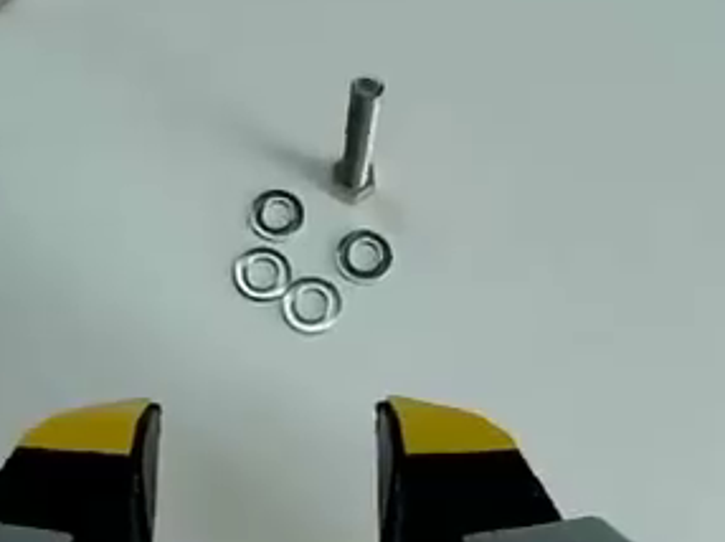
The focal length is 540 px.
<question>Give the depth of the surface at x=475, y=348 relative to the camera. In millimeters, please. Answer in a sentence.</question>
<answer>Measured from the camera, the surface at x=475, y=348 is 184 mm away.</answer>
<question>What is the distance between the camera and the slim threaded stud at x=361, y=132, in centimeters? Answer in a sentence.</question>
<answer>Along the camera's viewing axis, the slim threaded stud at x=361, y=132 is 15.7 cm out.</answer>
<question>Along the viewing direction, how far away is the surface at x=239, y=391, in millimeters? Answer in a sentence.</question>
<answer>The distance between the lens and the surface at x=239, y=391 is 171 mm.</answer>
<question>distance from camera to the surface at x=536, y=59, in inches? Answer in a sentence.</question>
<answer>The estimated depth of the surface at x=536, y=59 from the camera is 8.8 in.</answer>
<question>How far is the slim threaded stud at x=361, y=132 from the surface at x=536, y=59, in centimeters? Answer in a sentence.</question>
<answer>The straight-line distance between the slim threaded stud at x=361, y=132 and the surface at x=536, y=59 is 11.9 cm.</answer>
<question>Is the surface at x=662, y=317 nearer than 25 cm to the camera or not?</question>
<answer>yes</answer>
